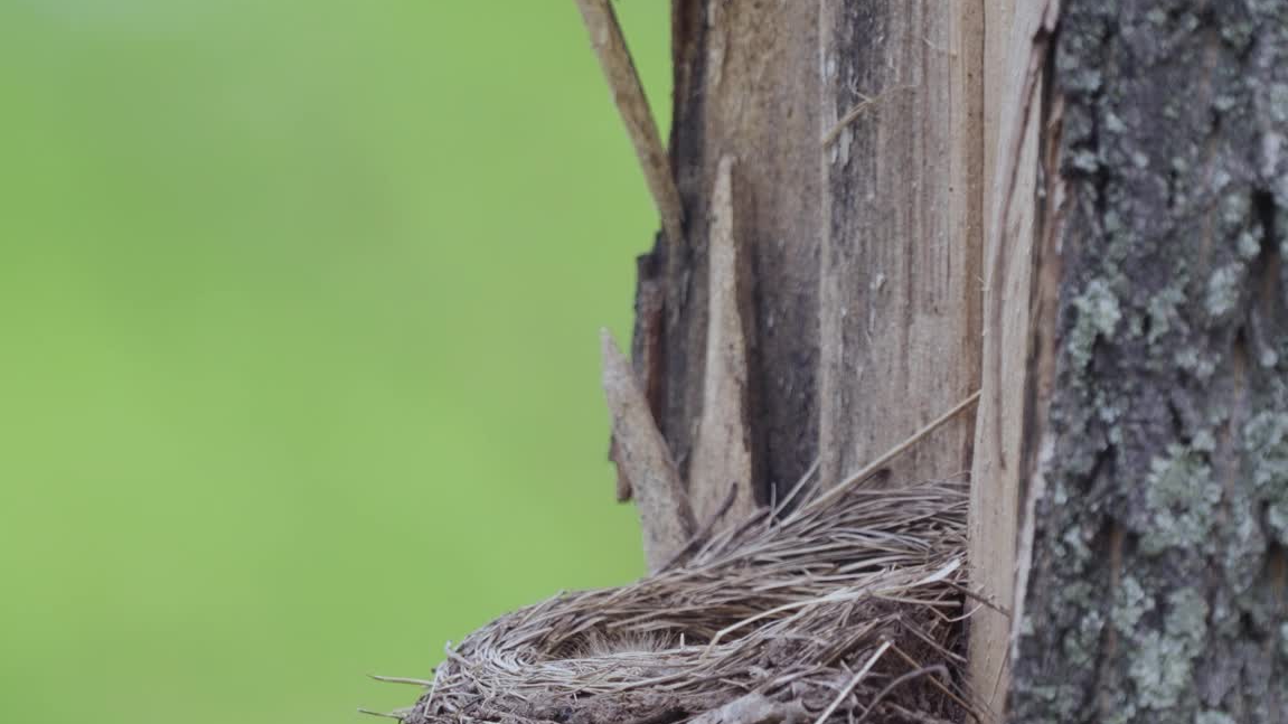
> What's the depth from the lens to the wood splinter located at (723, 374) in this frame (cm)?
57.5
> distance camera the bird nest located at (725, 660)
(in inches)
18.3
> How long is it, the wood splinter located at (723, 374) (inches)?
3.7
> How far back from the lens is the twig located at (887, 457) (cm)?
52.8
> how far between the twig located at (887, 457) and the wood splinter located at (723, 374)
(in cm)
6.2
